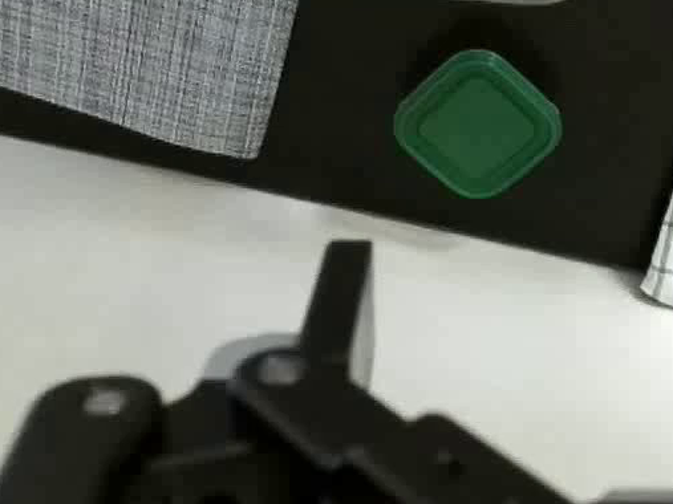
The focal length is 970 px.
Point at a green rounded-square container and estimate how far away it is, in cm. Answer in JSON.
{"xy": [475, 118], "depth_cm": 62.1}
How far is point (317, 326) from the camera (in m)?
0.127
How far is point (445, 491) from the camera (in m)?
0.087
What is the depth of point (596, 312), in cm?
69.0
